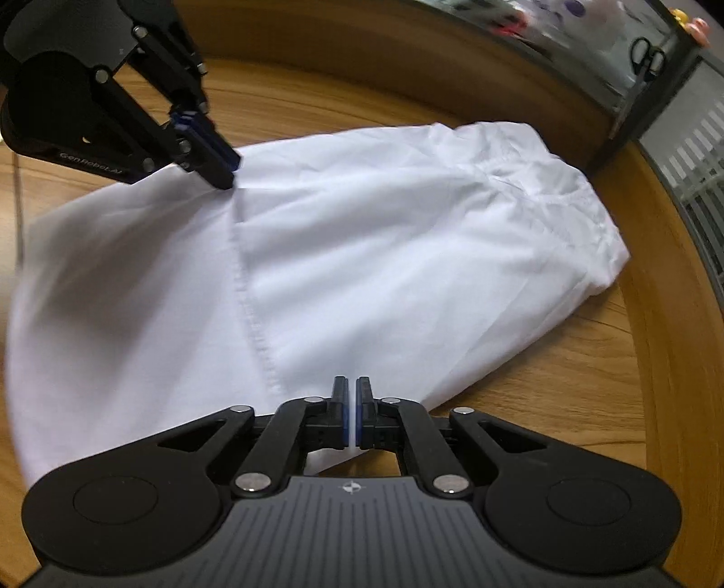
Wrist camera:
Q: Give me the depth of the spot at pixel (407, 510). Answer in cm.
A: Approximately 5.1 cm.
Q: Based on this photo, what's the distance between the spot at pixel (228, 176) and the spot at pixel (579, 389), in cm?
A: Approximately 28.8 cm.
Q: What is the distance between the camera and the spot at pixel (570, 378), in cm?
A: Approximately 21.5 cm.
Q: Please determine how far apart the spot at pixel (88, 419) and the spot at pixel (407, 510) are. Answer in cm.
A: Approximately 16.4 cm.
Q: distance camera the spot at pixel (579, 389)
Answer in cm.
A: Approximately 21.3 cm.
Q: How far are the spot at pixel (380, 72) and the spot at pixel (291, 438) from each other, in cm?
A: Approximately 37.3 cm.
